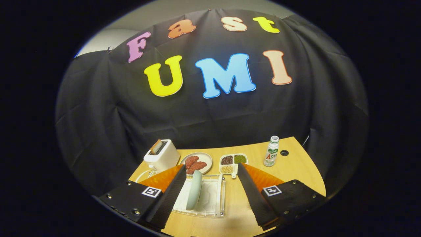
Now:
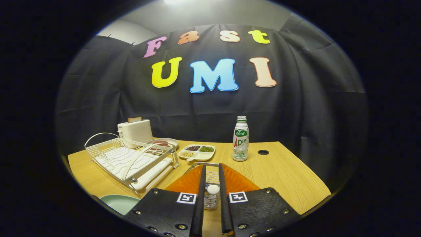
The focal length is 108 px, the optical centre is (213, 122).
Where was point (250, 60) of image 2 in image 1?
[264, 53]
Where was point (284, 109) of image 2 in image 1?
[296, 105]
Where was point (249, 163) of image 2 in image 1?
[276, 166]
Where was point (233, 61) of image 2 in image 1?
[246, 56]
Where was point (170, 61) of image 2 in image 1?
[167, 62]
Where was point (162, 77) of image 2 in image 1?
[163, 83]
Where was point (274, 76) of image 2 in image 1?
[289, 72]
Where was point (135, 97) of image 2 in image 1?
[137, 111]
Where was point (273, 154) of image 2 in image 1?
[291, 154]
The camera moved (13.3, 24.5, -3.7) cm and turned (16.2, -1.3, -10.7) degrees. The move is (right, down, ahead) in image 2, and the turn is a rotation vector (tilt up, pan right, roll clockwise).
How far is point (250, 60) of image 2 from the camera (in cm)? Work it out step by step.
In image 1: (264, 53)
Lens distortion: too large to triangulate
Depth ≈ 61.2 cm
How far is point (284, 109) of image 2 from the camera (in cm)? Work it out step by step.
In image 1: (296, 105)
Lens distortion: too large to triangulate
Depth ≈ 61.9 cm
